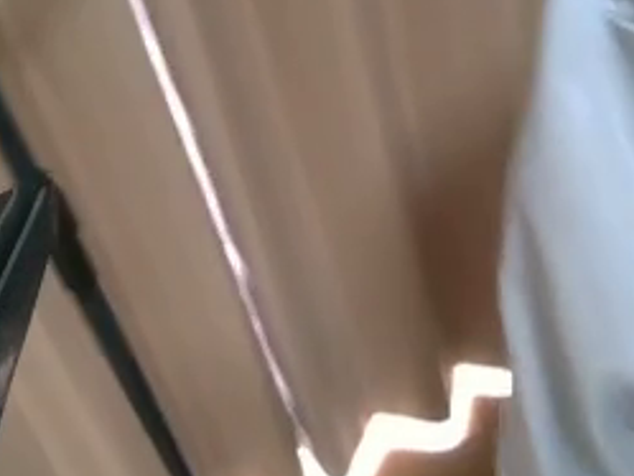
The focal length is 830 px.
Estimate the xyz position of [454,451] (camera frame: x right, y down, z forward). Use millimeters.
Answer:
(207, 323, 1259)

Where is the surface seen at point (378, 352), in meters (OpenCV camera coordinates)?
(0.083, 0.156, 1.138)

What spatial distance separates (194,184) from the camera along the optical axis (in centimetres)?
85.1

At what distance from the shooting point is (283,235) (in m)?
0.946

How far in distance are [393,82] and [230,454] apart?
54.1 cm

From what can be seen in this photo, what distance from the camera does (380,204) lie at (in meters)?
0.984

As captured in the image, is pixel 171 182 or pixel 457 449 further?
pixel 457 449

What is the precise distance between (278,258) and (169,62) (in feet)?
0.923

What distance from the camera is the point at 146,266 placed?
88.9cm

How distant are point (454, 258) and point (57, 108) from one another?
55.7 cm

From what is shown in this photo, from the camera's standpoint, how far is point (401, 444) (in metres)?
1.282

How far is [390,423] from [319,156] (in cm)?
51.6

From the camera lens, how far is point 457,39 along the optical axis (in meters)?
0.897

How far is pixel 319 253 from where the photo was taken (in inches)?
38.76

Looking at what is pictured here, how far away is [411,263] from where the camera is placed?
3.491 feet

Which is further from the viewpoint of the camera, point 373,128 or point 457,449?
point 457,449

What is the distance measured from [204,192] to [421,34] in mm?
280

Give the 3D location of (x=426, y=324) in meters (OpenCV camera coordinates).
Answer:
(0.149, 0.118, 1.147)

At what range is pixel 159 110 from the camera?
79.1cm

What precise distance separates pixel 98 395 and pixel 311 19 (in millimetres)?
483

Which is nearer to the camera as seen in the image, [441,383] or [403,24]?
[403,24]
